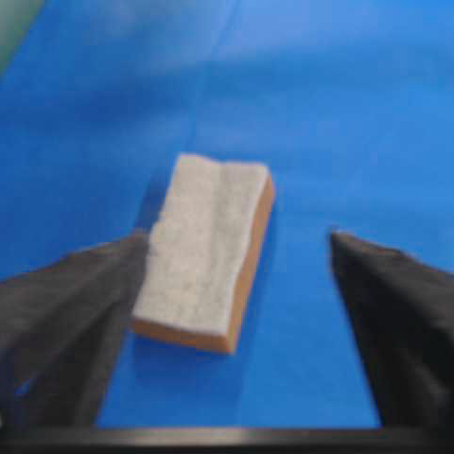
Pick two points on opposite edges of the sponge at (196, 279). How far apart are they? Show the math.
Real size ≈ 9.4 cm
Opposite edges: (181, 344), (224, 163)
Size in the image = √((224 - 181)² + (344 - 163)²) = 186 px
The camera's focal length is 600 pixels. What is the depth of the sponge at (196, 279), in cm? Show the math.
Distance from the camera = focal length · real size / size in the image = 600 · 9.4 / 186 = 30.3 cm
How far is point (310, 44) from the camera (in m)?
0.415
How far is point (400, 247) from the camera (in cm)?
32.0
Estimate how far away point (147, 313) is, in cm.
26.8
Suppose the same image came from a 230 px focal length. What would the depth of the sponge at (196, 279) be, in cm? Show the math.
Distance from the camera = focal length · real size / size in the image = 230 · 9.4 / 186 = 11.6 cm
